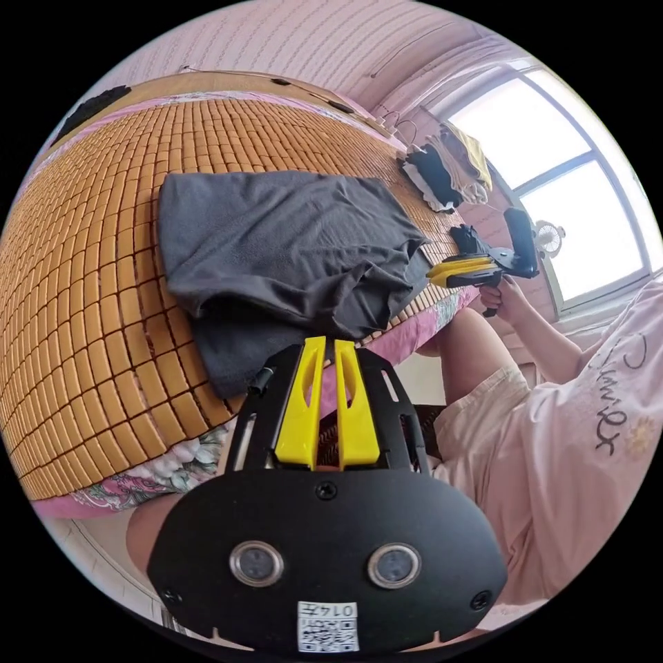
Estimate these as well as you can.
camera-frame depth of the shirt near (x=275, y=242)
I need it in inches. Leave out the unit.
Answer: 8.1
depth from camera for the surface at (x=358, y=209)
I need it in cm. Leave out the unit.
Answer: 30.3
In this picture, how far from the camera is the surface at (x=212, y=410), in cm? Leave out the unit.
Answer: 13.8
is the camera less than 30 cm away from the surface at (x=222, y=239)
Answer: yes
